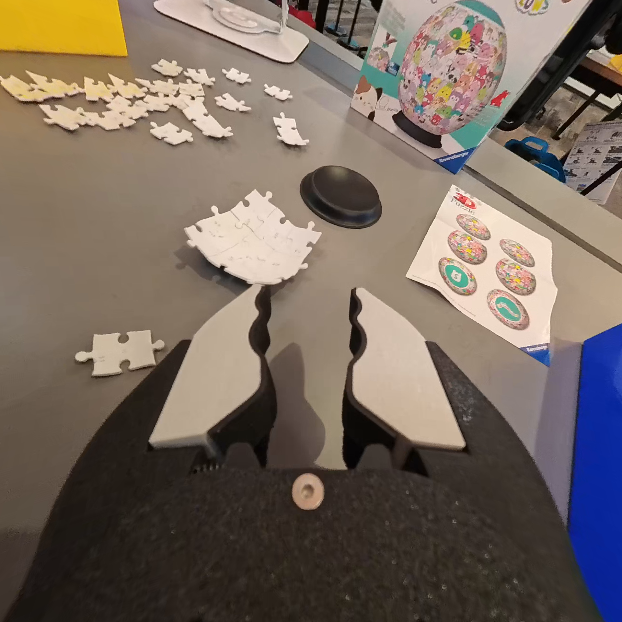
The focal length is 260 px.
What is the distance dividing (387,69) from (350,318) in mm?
400

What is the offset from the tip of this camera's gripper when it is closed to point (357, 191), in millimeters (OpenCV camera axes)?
(49, -114, 129)

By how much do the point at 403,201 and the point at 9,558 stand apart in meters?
0.383

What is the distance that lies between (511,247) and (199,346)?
0.370 m

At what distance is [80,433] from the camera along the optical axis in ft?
0.427

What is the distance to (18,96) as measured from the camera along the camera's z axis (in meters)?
0.232

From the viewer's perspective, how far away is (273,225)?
0.729 ft

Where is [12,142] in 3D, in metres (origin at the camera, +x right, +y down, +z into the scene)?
(-0.239, -0.135, 0.209)

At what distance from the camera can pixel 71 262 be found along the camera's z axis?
17.3 centimetres

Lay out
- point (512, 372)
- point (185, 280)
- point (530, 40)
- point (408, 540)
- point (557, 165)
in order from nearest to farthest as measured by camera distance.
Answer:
point (408, 540) < point (185, 280) < point (512, 372) < point (530, 40) < point (557, 165)

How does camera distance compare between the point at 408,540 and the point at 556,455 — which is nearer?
the point at 408,540

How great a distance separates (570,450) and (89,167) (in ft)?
1.437

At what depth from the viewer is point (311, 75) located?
42.4 cm

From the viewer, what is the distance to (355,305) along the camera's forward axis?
0.121 meters

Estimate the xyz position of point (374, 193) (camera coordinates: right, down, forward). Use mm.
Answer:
(68, -125, 279)

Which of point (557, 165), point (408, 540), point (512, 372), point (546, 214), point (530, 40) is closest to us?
point (408, 540)

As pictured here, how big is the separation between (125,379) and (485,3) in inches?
18.39

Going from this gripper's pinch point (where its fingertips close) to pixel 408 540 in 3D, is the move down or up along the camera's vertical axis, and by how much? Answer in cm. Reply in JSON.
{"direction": "down", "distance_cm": 4.9}

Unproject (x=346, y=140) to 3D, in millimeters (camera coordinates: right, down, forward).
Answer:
(48, -226, 347)

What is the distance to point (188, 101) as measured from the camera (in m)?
0.295

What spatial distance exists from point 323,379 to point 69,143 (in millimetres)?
291

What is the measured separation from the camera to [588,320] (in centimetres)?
27.9

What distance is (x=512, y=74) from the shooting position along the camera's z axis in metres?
0.284

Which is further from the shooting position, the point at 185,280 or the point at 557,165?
the point at 557,165

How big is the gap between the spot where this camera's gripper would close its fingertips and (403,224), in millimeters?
195

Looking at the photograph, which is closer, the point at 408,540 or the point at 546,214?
the point at 408,540

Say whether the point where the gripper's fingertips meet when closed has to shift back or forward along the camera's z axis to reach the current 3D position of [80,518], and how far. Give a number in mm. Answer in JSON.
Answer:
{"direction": "back", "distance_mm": 95}
